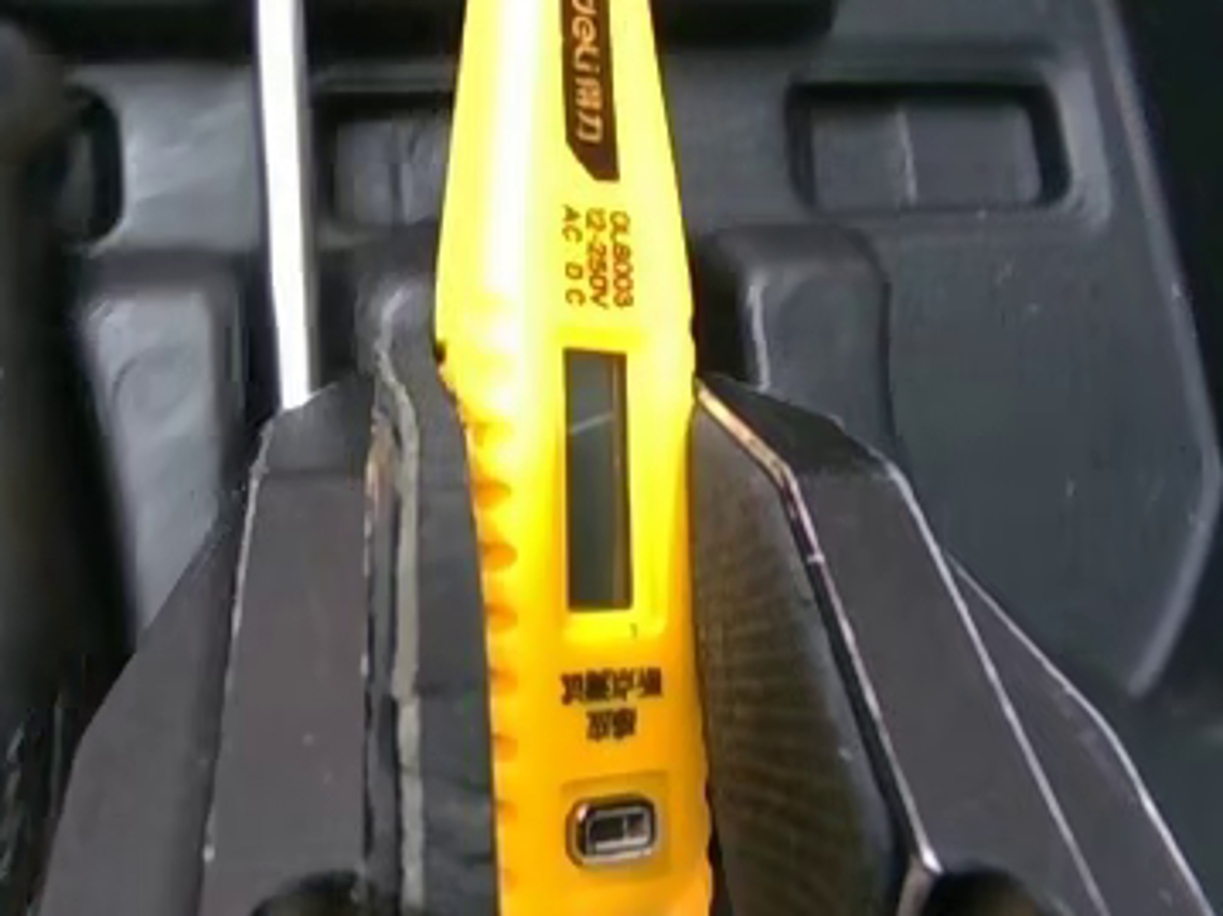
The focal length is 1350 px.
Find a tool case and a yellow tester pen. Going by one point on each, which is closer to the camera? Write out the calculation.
Tool case: at (1081, 188), depth ≈ 13.3 cm
Yellow tester pen: at (567, 274), depth ≈ 9.5 cm
Comparison: 9.5 < 13.3
Closer: yellow tester pen
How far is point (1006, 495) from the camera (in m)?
0.123
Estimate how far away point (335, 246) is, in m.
0.121
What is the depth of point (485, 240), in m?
0.094
